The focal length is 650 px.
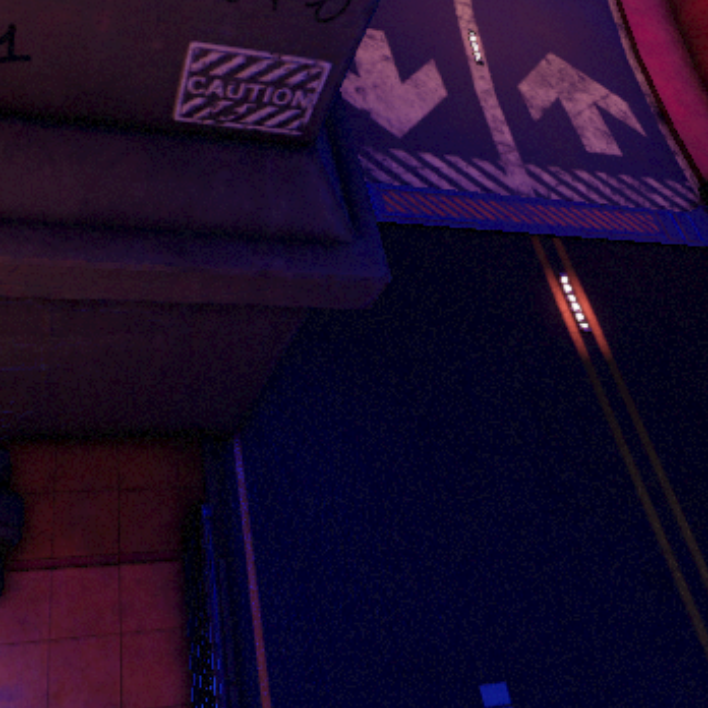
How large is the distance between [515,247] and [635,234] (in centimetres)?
287

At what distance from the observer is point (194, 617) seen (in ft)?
22.6

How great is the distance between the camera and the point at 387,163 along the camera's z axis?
12077mm

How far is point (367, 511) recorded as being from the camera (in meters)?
8.61

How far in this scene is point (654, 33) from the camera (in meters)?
18.3

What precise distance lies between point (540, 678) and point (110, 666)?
5.08 metres

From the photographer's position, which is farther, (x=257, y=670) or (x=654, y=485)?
(x=654, y=485)

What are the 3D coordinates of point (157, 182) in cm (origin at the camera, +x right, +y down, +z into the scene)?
(-134, -117, 420)

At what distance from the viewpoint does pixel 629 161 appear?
49.1 feet

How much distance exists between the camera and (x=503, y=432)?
10.1m

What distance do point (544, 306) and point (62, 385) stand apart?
27.3ft

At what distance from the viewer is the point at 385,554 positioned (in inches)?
332

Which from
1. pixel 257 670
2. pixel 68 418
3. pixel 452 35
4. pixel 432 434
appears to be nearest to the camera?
pixel 68 418

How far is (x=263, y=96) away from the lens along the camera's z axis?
4049mm

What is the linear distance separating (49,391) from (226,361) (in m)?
1.81

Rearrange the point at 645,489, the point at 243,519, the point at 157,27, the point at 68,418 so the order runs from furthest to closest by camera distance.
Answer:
the point at 645,489
the point at 243,519
the point at 68,418
the point at 157,27

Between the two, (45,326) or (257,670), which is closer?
(45,326)

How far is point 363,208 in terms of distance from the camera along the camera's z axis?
205 inches

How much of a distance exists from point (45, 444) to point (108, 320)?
110 inches

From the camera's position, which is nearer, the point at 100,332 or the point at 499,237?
the point at 100,332

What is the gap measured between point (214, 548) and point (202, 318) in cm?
227

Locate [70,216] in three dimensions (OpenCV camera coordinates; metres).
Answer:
(-1.90, -0.92, 4.04)

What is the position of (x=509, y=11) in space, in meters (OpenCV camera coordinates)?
(3.73, -8.54, 16.57)
